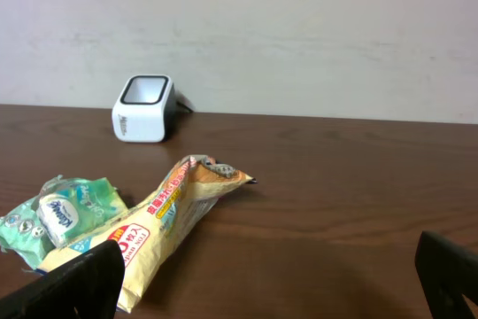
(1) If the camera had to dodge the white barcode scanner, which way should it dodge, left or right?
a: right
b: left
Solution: a
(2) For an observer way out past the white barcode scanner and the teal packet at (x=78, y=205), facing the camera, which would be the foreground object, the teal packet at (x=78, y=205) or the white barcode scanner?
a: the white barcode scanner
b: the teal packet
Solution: a
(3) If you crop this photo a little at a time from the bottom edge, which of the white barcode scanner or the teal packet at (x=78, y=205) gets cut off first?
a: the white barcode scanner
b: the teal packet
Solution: b
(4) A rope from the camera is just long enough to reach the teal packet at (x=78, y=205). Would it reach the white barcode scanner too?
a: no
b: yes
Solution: a
